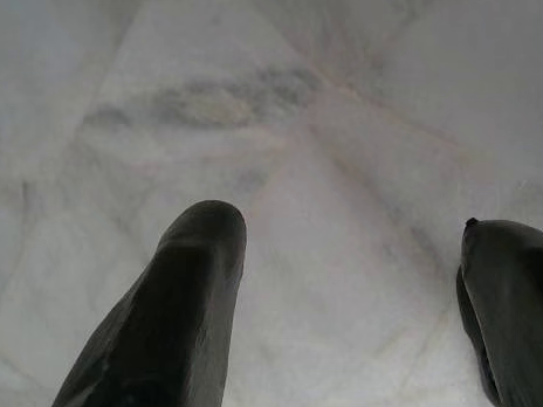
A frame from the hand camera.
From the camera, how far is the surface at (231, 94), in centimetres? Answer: In camera coordinates, the surface at (231, 94) has a depth of 72.8 cm.
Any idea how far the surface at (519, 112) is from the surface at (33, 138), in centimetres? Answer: Going straight from the surface at (519, 112) to the surface at (33, 138) covers 78.8 cm.
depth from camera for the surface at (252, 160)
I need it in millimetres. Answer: The camera sees the surface at (252, 160) at a depth of 717 mm.
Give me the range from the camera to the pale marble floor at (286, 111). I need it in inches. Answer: Relative to the camera, the pale marble floor at (286, 111) sits at a depth of 27.6 in.
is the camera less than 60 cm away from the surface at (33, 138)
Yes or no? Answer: No.
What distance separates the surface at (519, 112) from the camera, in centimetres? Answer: The surface at (519, 112) sits 60.7 cm from the camera.
